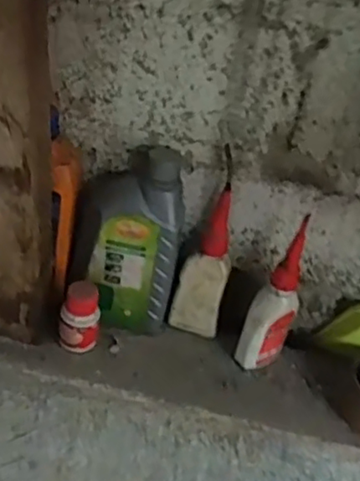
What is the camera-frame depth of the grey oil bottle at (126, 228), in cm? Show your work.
Edge pixels: (153, 146), (123, 329)
Actual span across the line of sight ≈ 19.7 cm
Apparent span = √((153 − 123)² + (329 − 146)²) = 185 px
Focal length ≈ 640 px
Distance from the camera = focal length × actual span / apparent span = 640 × 19.7 / 185 = 68.2 cm
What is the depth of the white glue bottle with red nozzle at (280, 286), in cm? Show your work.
Edge pixels: (310, 214), (243, 368)
Actual span across the line of sight ≈ 17.3 cm
Apparent span = √((310 − 243)² + (368 − 214)²) = 168 px
Distance from the camera = focal length × actual span / apparent span = 640 × 17.3 / 168 = 65.9 cm
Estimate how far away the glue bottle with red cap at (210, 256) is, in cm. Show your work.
Edge pixels: (229, 146), (184, 331)
Actual span across the line of sight ≈ 20.2 cm
Apparent span = √((229 − 184)² + (331 − 146)²) = 190 px
Distance from the camera = focal length × actual span / apparent span = 640 × 20.2 / 190 = 68.0 cm
